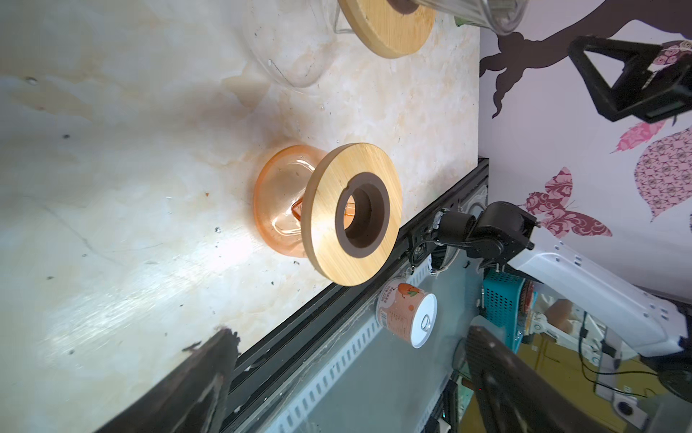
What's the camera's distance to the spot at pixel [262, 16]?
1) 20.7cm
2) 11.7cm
1)
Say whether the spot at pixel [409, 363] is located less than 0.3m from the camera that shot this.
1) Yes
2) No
2)
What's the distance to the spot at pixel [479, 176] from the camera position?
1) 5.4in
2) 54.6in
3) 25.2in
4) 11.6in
3)
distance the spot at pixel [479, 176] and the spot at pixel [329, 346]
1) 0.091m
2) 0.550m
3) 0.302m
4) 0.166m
2)
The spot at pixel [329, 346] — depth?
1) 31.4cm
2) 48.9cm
1)
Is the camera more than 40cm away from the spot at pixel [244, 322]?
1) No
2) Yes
1)
